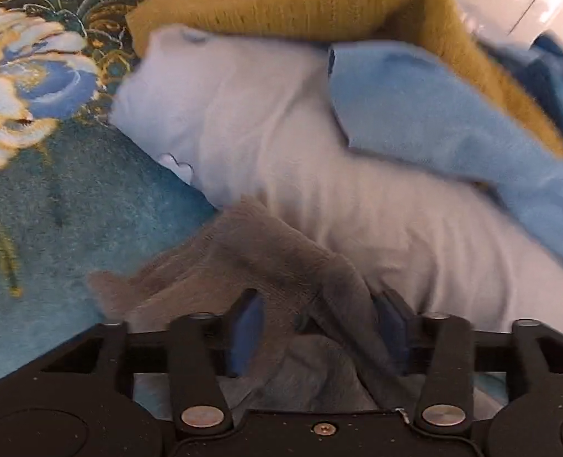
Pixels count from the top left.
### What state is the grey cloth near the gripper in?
Crumpled

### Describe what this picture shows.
A black gripper is positioned over a crumpled grey cloth, with a pale bundle, blue fabric and mustard-coloured fabric lying on a patterned teal surface.

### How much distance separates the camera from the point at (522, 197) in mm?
around 241mm

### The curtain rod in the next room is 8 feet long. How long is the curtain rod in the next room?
The curtain rod is 8 feet long.

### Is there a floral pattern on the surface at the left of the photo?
Yes, there is a floral pattern on the left.

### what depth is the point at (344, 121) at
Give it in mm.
around 226mm

